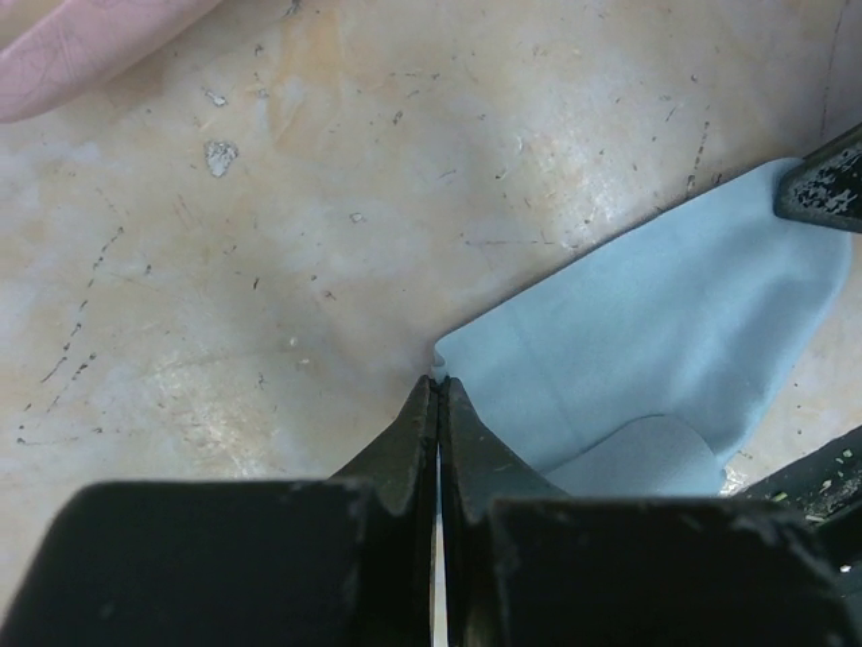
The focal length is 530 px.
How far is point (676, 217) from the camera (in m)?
0.15
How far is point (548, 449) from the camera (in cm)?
15.3
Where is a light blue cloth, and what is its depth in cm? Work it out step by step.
Pixel: (683, 322)
Opposite edges: (608, 244), (730, 457)
Span in the image = √((730 - 608)² + (457 - 244)²) = 245 px
Real span ≈ 7.0 cm
Distance = focal length × real span / span in the image = 530 × 7.0 / 245 = 15.1 cm
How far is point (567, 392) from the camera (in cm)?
15.2
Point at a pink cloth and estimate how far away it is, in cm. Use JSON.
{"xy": [85, 41], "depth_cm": 8.6}
